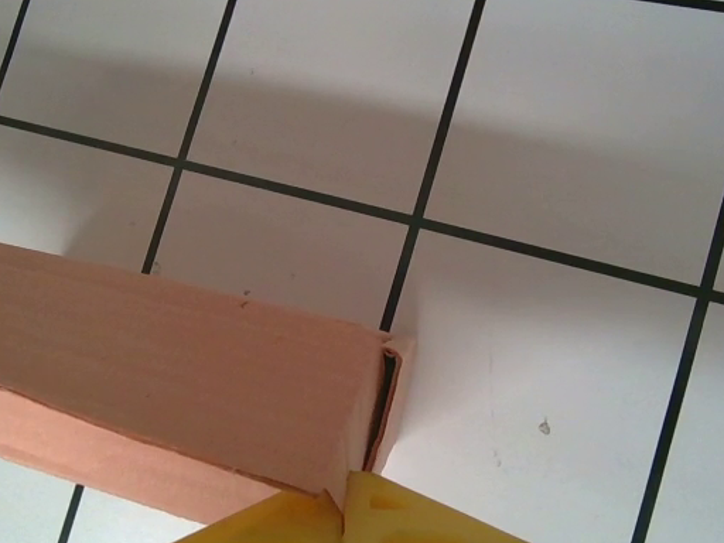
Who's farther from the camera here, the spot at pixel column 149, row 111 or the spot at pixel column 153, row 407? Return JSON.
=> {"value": "spot at pixel column 149, row 111"}
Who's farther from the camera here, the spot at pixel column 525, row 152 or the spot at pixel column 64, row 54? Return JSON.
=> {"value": "spot at pixel column 64, row 54"}
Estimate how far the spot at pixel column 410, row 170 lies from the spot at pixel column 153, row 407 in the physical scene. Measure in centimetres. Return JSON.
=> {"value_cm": 15.0}
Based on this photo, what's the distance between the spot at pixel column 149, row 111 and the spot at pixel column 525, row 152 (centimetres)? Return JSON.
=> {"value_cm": 15.3}
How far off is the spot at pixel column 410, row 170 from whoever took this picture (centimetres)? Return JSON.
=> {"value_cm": 21.4}
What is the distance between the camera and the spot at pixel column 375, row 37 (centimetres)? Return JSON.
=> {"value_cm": 22.4}
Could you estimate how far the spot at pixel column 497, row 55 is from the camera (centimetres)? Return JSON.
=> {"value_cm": 21.6}
